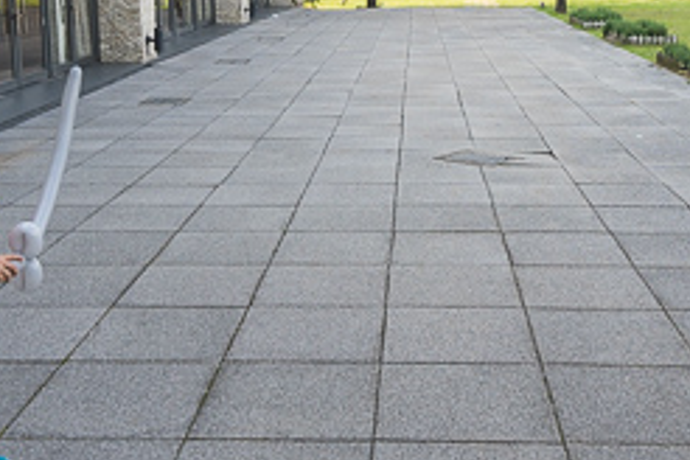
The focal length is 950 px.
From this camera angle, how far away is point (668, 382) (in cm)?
430

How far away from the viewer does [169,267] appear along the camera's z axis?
6074mm

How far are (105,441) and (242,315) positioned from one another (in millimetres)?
1404

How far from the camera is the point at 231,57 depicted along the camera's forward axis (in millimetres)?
17795

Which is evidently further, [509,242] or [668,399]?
[509,242]

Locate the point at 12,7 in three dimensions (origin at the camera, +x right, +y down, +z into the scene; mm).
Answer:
(-4615, -3128, 13269)

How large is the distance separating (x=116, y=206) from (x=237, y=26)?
17762 mm

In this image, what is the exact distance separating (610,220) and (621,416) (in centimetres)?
314

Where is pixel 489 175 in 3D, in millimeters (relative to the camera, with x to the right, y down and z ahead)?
(1276, -492, 8315)

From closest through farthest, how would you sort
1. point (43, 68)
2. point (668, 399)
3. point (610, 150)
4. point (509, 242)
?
point (668, 399)
point (509, 242)
point (610, 150)
point (43, 68)

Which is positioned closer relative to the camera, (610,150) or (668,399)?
(668,399)

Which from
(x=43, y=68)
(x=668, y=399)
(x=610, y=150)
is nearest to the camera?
(x=668, y=399)

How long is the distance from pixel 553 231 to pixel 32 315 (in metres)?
3.46

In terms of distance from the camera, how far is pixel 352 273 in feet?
19.2

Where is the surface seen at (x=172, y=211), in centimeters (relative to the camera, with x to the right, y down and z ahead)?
(-131, -16, 738)

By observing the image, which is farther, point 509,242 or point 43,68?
point 43,68

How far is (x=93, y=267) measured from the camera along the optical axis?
6.11 metres

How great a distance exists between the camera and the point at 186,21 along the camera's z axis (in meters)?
22.2

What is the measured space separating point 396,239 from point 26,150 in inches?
191

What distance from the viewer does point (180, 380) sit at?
14.6 feet

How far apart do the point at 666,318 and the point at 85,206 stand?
15.0 ft

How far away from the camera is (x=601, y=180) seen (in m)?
8.11

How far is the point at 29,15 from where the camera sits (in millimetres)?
13941
